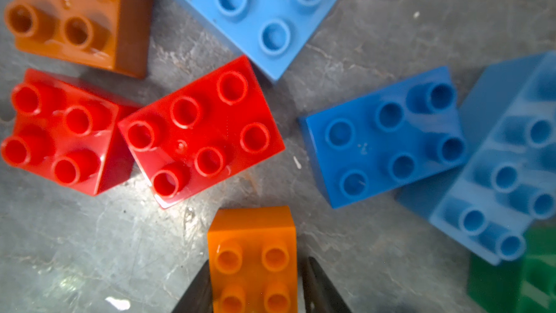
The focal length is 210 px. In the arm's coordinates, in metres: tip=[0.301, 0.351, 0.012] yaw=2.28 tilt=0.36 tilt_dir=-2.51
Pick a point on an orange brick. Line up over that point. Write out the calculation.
Orange brick: pixel (253, 270)
Spot straight below the gripper: (262, 268)
Offset right in the picture ≈ -0.004 m
Offset up in the picture ≈ 0.011 m
Picture right, in the arm's axes = (cos(yaw), sin(yaw)) = (cos(2.28), sin(2.28)) = (-0.651, 0.759)
Picture up, in the arm's axes = (-sin(yaw), cos(yaw)) = (-0.759, -0.651)
Move = offset right × picture right + offset up × picture up = -0.004 × (-0.651, 0.759) + 0.011 × (-0.759, -0.651) = (-0.006, -0.010) m
Goal = tip + move = (0.301, 0.351) + (-0.006, -0.010) = (0.295, 0.341) m
Distance to move = √((-0.006)² + (-0.010)²) = 0.012 m
Already lined up (within 0.02 m)? 0.012 < 0.02, so yes
